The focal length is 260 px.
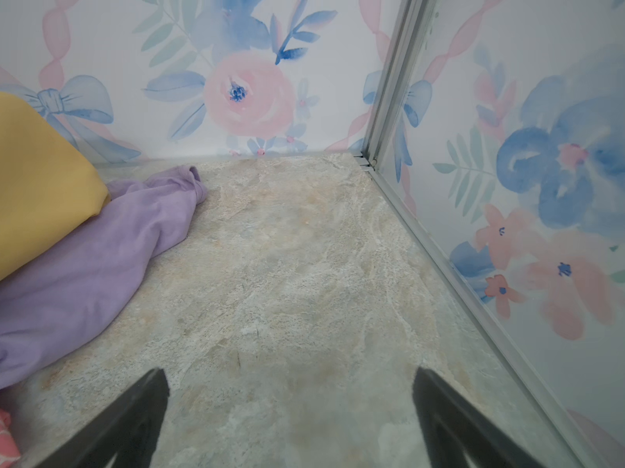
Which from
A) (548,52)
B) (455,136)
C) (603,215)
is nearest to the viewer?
(603,215)

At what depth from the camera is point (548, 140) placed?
0.904ft

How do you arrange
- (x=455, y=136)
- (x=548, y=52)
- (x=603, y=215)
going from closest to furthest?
(x=603, y=215), (x=548, y=52), (x=455, y=136)

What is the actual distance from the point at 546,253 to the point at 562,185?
0.210ft

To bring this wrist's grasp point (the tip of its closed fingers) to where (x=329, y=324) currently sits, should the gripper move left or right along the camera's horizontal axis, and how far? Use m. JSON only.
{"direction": "right", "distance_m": 0.024}

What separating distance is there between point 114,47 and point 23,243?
275 mm

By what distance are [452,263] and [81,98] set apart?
57.0 cm

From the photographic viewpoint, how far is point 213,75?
376 millimetres

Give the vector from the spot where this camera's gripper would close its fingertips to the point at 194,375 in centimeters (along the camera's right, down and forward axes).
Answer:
(-8.9, 6.0, 11.6)

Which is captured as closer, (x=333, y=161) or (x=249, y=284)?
(x=249, y=284)

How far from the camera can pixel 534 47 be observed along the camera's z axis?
0.277m

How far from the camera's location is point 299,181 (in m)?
0.406

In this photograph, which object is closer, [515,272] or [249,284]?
[249,284]

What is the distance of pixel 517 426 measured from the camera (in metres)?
0.226

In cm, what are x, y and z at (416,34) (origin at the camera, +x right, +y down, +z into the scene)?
(15.0, -27.3, 39.8)

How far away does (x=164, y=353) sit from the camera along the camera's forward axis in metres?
0.216

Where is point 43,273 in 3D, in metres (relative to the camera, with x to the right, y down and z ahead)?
(-0.222, 0.031, 0.199)

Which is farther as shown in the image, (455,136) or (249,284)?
(455,136)

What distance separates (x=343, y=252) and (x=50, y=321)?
27.9cm

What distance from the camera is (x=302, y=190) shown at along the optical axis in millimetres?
391

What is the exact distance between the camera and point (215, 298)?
258 millimetres

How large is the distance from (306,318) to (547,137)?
0.288 m

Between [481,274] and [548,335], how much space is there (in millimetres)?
85

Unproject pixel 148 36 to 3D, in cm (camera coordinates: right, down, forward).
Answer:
(-21.3, -24.1, 32.3)

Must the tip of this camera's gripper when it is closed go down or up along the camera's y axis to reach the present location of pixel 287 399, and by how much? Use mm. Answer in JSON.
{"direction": "down", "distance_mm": 75}

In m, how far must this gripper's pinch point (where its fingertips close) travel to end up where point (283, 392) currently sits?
0.140

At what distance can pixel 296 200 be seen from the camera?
376mm
